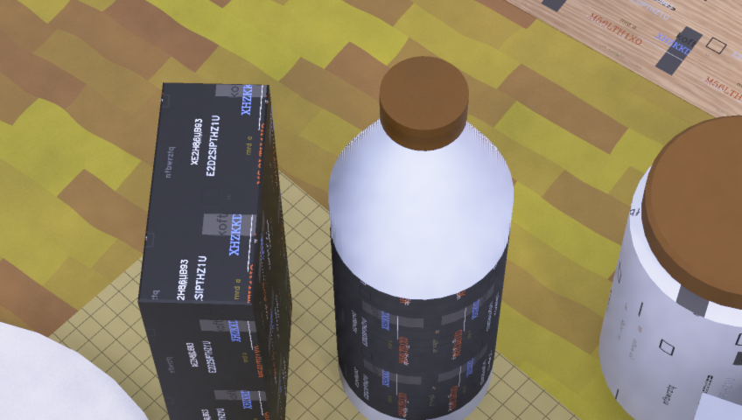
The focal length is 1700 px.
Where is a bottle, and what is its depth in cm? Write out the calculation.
Pixel: (419, 250)
Endpoints: (331, 237), (508, 237)
Span in the image = 508 - 331 = 177 px
Physical span ≈ 6.5 cm
Depth = focal length * physical span / span in the image = 1700 * 6.5 / 177 = 62.4 cm
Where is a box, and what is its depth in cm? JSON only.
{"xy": [217, 256], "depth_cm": 57.9}
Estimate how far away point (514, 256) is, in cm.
77.9
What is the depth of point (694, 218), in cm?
63.0
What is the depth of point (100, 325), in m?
0.76
